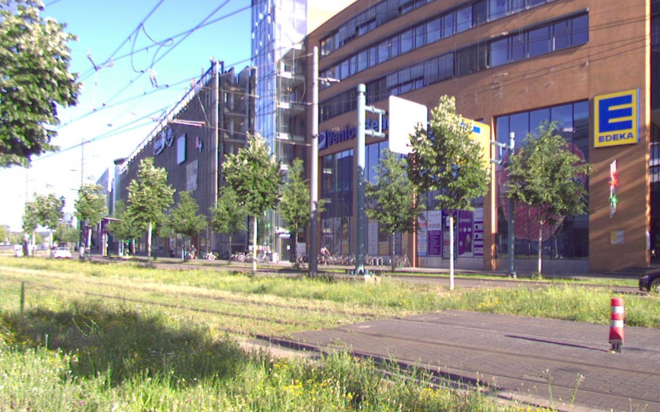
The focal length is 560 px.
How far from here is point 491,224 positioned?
123ft

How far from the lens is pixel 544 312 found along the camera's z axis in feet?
42.5

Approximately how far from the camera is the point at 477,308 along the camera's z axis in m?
14.1

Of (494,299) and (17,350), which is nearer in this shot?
(17,350)

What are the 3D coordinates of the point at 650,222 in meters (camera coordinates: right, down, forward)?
(18.11, 0.87, 30.10)

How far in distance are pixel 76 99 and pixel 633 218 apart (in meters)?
29.5

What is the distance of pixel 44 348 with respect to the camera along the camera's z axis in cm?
803

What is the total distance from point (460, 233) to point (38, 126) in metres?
34.1

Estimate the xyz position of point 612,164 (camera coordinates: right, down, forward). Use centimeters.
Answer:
(1641, -239, 3117)

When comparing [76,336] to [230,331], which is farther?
[230,331]

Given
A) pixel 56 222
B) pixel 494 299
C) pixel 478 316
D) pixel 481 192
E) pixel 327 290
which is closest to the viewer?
pixel 478 316

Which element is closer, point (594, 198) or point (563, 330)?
point (563, 330)

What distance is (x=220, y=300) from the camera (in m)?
18.2

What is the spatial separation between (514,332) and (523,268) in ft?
87.7

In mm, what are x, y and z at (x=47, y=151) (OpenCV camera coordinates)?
(-4762, -880, 10191)

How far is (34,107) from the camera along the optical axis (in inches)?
358

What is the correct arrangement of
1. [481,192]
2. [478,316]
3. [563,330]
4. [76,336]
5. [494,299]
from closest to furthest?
[76,336]
[563,330]
[478,316]
[494,299]
[481,192]

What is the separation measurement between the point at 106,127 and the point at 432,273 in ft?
74.3

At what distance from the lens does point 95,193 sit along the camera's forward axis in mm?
43957

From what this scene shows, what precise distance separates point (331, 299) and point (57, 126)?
9.96 meters

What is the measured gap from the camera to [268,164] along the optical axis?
25691mm

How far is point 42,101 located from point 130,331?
12.6 feet

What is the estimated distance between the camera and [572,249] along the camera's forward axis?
38.2 metres
